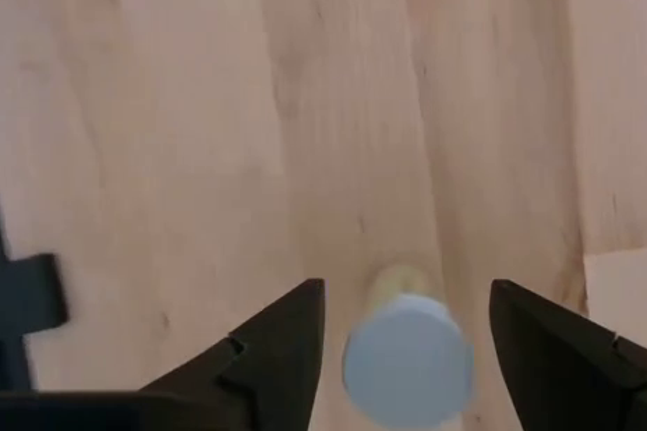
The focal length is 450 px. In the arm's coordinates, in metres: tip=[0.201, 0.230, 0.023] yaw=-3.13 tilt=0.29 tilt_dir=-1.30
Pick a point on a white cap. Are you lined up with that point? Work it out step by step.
White cap: pixel (406, 360)
Spot straight below the gripper: (415, 296)
Offset right in the picture ≈ -0.002 m
Offset up in the picture ≈ -0.009 m
Picture right, in the arm's axes = (cos(yaw), sin(yaw)) = (cos(-3.13), sin(-3.13)) = (-1.000, -0.012)
Picture up, in the arm's axes = (-sin(yaw), cos(yaw)) = (0.012, -1.000)
Move = offset right × picture right + offset up × picture up = -0.002 × (-1.000, -0.012) + (-0.009) × (0.012, -1.000) = (0.002, 0.009) m
Target = tip + move = (0.201, 0.230) + (0.002, 0.009) = (0.203, 0.239) m
Length of the move = √(0.002² + 0.009²) = 0.009 m
Lined up (within 0.02 m)? 0.009 < 0.02, so yes
